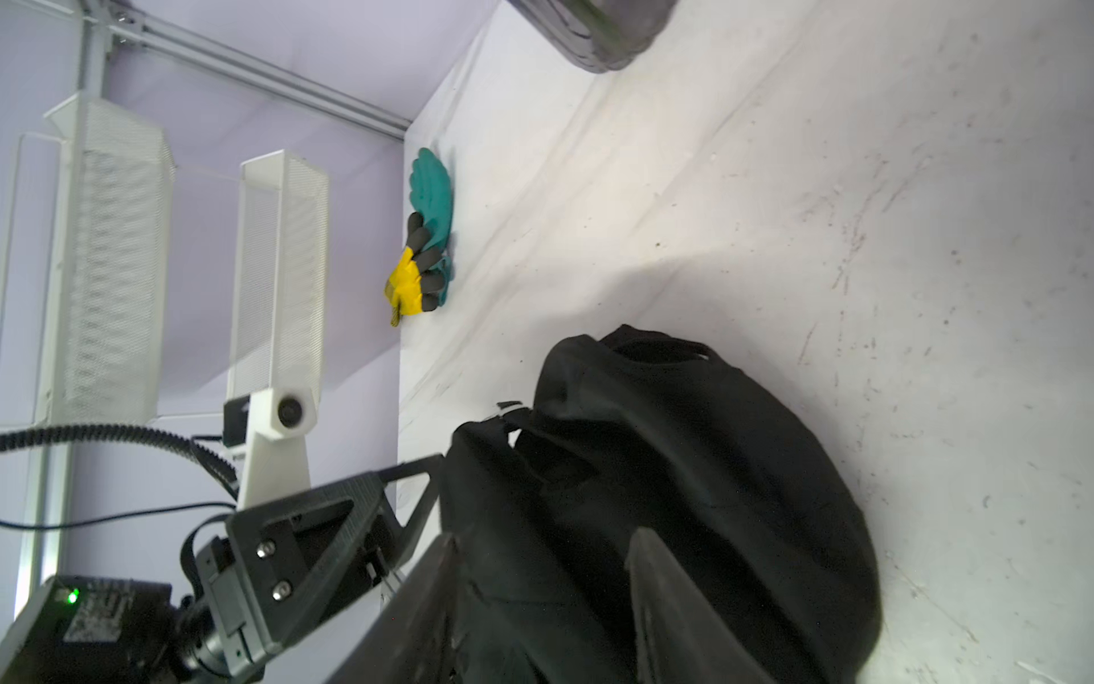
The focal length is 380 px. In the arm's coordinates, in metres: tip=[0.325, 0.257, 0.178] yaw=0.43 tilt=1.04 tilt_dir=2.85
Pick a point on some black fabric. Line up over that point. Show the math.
Black fabric: at (681, 473)
Spot straight below the gripper: (755, 488)
Error right in the picture ≈ -0.022 m
Error up in the picture ≈ 0.005 m
Picture right, in the arm's axes = (cos(yaw), sin(yaw)) = (cos(0.43), sin(0.43)) = (0.909, 0.417)
Picture up, in the arm's axes = (-sin(yaw), cos(yaw)) = (-0.417, 0.909)
Move = error right × picture right + error up × picture up = -0.022 × (0.909, 0.417) + 0.005 × (-0.417, 0.909) = (-0.022, -0.005) m
Goal = tip + move = (0.325, 0.257) + (-0.022, -0.005) = (0.303, 0.252) m
Length of the move = √((-0.022)² + (-0.005)²) = 0.023 m
Lined up to begin with (within 0.02 m)? 0.023 ≥ 0.02, so no
